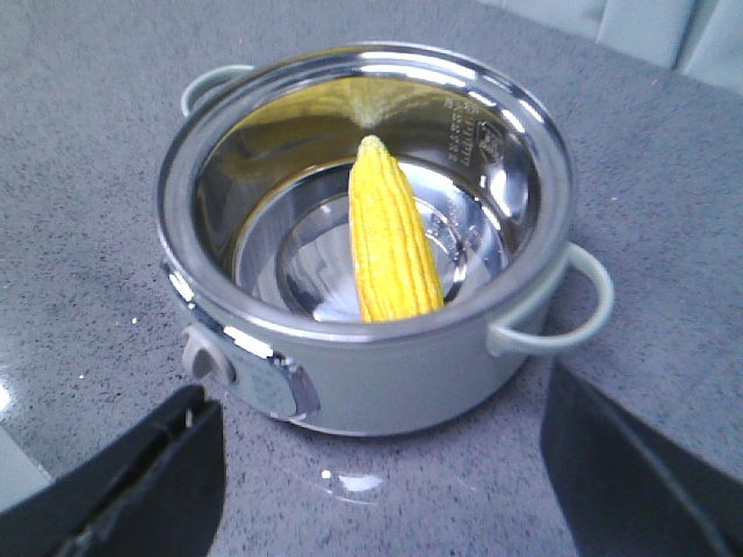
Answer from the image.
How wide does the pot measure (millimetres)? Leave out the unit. 218
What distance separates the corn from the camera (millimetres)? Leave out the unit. 326
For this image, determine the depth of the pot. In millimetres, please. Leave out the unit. 405
